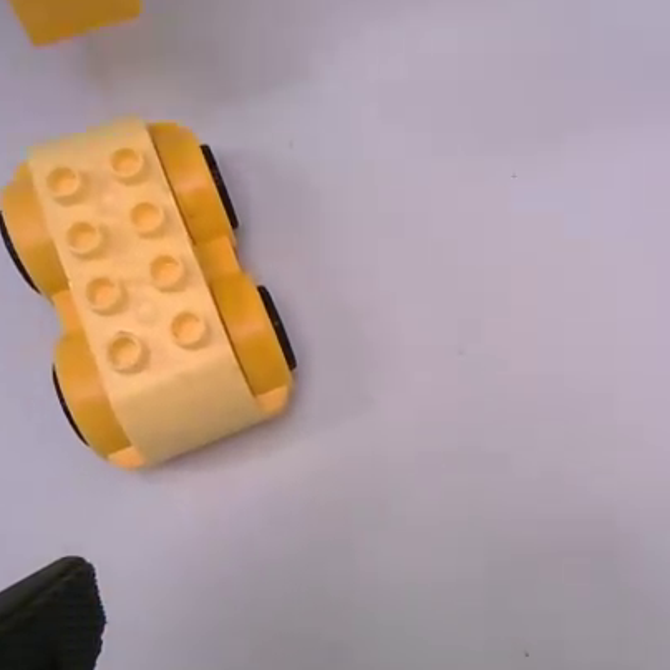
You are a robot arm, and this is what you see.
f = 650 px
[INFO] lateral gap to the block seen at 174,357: left 59 mm
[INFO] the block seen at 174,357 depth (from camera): 162 mm
